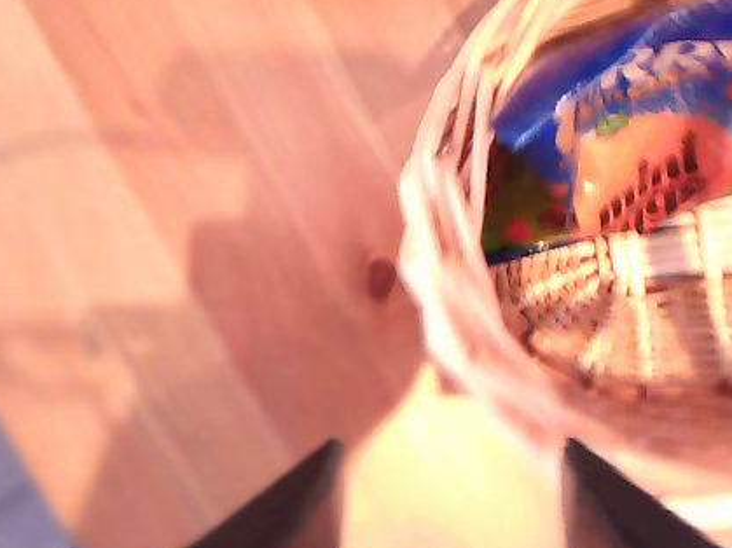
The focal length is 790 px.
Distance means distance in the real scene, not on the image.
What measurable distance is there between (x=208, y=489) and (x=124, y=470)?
3.2 cm

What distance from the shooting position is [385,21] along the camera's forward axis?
304mm

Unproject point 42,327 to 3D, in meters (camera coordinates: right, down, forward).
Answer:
(-0.119, 0.020, 0.307)

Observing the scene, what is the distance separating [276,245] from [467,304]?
13.1cm

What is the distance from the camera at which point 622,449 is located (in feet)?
0.630

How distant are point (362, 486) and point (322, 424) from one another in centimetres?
2.8

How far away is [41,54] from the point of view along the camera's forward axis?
306mm

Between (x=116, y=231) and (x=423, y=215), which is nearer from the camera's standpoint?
(x=423, y=215)

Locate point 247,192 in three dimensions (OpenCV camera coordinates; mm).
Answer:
(-45, -31, 306)

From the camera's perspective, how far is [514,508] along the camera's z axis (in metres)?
0.303

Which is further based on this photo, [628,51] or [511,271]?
[511,271]

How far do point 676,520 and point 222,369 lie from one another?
22.9 centimetres

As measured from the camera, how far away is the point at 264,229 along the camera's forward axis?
306 mm

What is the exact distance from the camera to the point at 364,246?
0.305 metres

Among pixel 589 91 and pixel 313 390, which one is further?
pixel 313 390

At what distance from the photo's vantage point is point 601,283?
0.303 meters

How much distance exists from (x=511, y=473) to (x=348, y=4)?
191 millimetres

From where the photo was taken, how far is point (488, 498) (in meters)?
0.303

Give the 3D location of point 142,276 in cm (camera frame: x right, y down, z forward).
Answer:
(-8.3, 0.1, 30.6)

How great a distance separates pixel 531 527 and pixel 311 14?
0.215m

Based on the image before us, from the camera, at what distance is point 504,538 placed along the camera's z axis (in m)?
0.303
